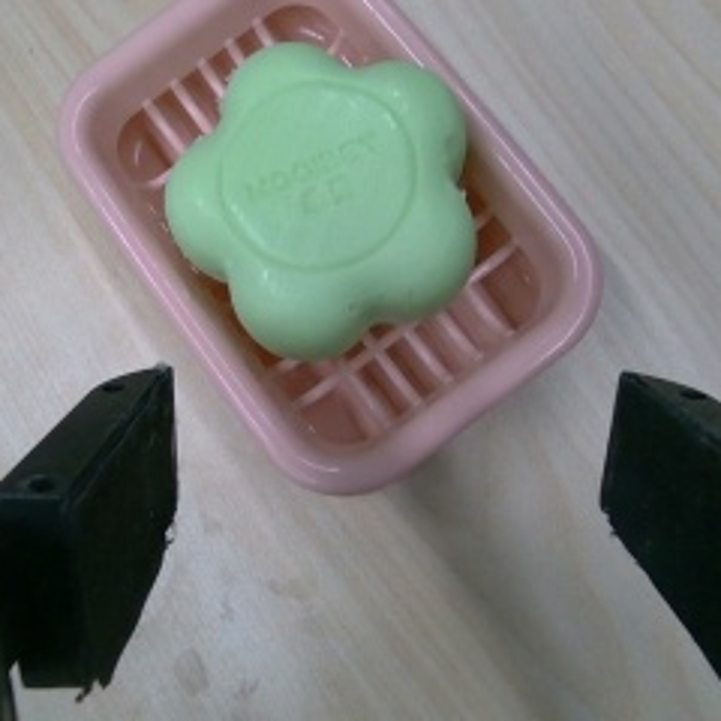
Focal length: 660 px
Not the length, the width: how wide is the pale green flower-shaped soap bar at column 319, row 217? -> about 0.062 m
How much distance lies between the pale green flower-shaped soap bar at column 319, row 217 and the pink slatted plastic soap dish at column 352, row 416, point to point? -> about 0.051 m
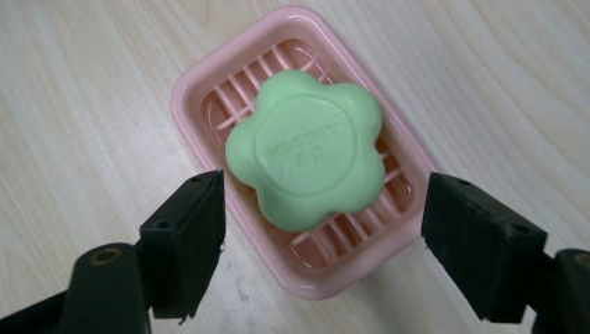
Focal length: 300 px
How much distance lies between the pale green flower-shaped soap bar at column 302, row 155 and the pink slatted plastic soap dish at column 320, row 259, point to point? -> about 0.058 m
